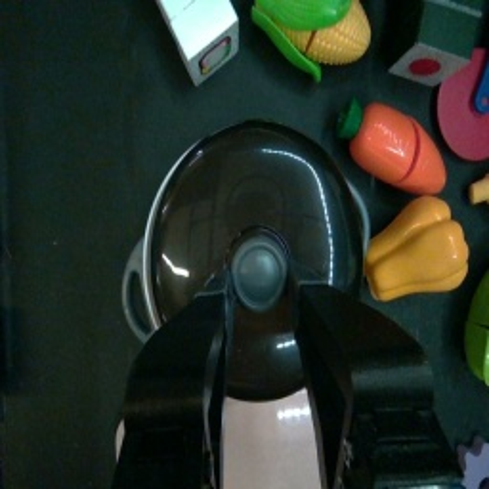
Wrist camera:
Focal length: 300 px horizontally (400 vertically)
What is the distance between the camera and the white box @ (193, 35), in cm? 19.7 cm, roughly.
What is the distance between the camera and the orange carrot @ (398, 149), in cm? 20.5 cm, roughly.
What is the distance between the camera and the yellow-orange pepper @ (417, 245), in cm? 19.3 cm, roughly.
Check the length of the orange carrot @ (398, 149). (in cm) Probably 7.9 cm.
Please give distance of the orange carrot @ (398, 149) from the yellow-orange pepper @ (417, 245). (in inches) I'd say 2.0 in.
